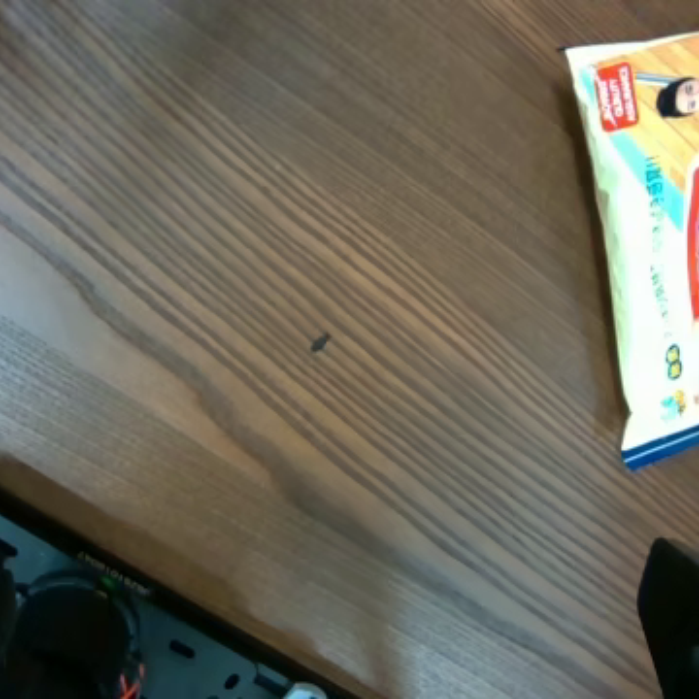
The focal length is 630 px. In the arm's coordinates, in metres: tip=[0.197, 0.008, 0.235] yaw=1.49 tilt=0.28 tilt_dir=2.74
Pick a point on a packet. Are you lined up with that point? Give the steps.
Packet: pixel (690, 98)
Where the gripper would land: (284, 326)
Gap right in the picture ≈ 0.184 m
Gap up in the picture ≈ 0.114 m
Picture right, in the arm's axes = (cos(yaw), sin(yaw)) = (cos(1.49), sin(1.49)) = (0.081, 0.997)
Picture up, in the arm's axes = (-sin(yaw), cos(yaw)) = (-0.997, 0.081)
Move = gap right * picture right + gap up * picture up = 0.184 * (0.081, 0.997) + 0.114 * (-0.997, 0.081) = (-0.099, 0.193) m
Target = tip + move = (0.197, 0.008) + (-0.099, 0.193) = (0.098, 0.201) m
Length of the move = sqrt((-0.099)^2 + 0.193^2) = 0.217 m
Lined up (within 0.02 m)? 0.217 >= 0.02, so no
